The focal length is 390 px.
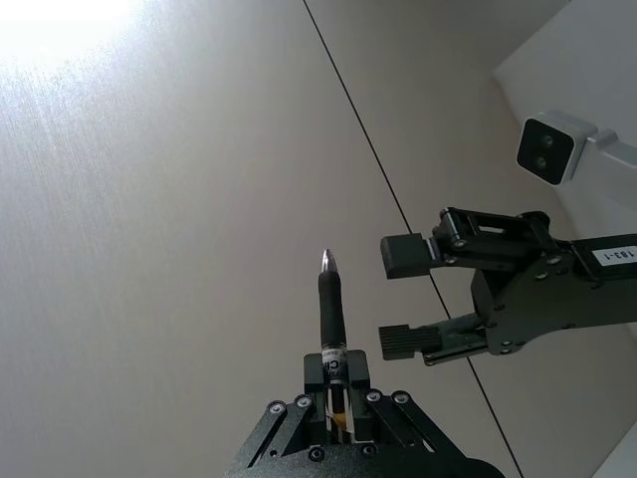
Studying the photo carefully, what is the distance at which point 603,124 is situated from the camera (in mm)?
695

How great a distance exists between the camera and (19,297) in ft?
1.115

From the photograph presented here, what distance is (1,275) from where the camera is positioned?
34.0 cm

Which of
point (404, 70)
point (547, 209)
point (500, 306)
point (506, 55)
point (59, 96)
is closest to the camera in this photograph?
point (500, 306)

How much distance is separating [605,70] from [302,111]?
54.3cm

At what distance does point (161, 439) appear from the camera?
1.140ft

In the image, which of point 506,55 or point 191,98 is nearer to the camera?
point 191,98

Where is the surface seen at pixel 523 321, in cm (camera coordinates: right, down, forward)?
(11.0, 4.8, 21.1)

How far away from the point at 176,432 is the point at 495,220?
0.333m

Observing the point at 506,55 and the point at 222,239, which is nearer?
the point at 222,239

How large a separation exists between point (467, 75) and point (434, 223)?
0.379m

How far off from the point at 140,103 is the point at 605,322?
19.00 inches

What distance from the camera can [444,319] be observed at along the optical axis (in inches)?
21.45

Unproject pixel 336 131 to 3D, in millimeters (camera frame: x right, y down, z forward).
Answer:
(25, -148, 575)

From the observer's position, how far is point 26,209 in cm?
36.6

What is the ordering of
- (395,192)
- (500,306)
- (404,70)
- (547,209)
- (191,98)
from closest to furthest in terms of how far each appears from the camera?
(500,306) < (191,98) < (395,192) < (404,70) < (547,209)

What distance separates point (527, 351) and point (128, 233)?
579 millimetres

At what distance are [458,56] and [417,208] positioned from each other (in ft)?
1.335

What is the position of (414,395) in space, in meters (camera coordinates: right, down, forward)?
(0.116, 0.199, 0.479)

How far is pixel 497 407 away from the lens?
1.744 ft

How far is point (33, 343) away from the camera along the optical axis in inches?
13.08

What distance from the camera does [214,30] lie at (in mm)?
537

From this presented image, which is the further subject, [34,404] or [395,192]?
[395,192]
